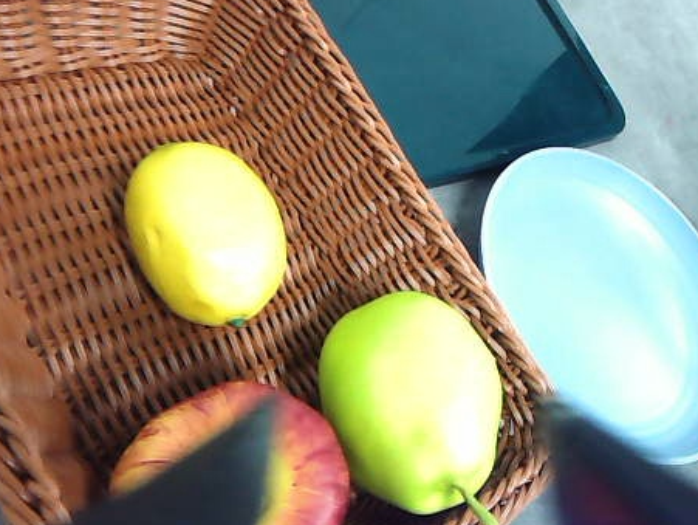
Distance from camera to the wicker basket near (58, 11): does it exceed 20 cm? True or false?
true
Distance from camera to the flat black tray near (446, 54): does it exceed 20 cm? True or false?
true
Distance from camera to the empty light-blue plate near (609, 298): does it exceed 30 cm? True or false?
true
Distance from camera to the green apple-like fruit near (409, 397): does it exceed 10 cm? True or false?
true
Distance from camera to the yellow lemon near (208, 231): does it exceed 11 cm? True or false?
true
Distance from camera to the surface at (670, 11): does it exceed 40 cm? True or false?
true
